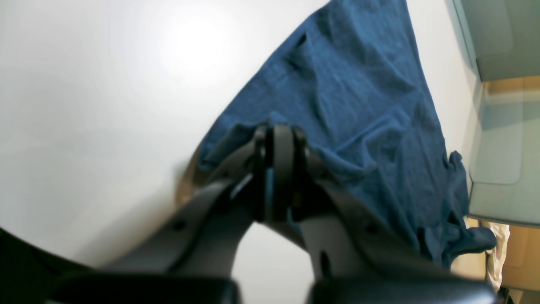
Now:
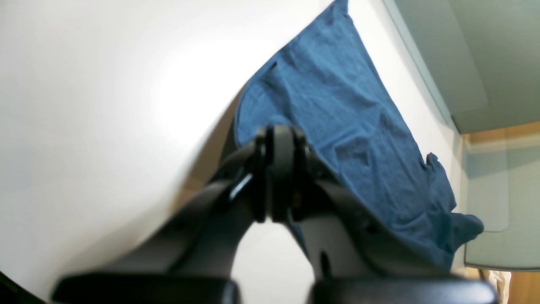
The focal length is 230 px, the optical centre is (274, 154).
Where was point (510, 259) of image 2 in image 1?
[518, 213]
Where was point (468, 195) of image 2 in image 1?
[480, 147]
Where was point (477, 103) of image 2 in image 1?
[505, 46]
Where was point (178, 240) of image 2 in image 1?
on the gripper
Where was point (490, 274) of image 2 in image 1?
[490, 228]
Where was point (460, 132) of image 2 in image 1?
[481, 80]
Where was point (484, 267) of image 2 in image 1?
[488, 219]
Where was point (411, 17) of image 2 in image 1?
out of view
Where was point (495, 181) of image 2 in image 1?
[510, 134]
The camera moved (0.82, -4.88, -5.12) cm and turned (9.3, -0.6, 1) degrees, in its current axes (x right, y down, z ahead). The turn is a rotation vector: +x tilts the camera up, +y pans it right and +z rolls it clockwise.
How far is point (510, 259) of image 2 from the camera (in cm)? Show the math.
Match in image 1: (518, 213)
Lens distortion: too large to triangulate
Estimated depth: about 58.1 cm
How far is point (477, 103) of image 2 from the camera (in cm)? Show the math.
Match in image 1: (505, 46)
Lens distortion: too large to triangulate
Estimated depth: about 70.4 cm
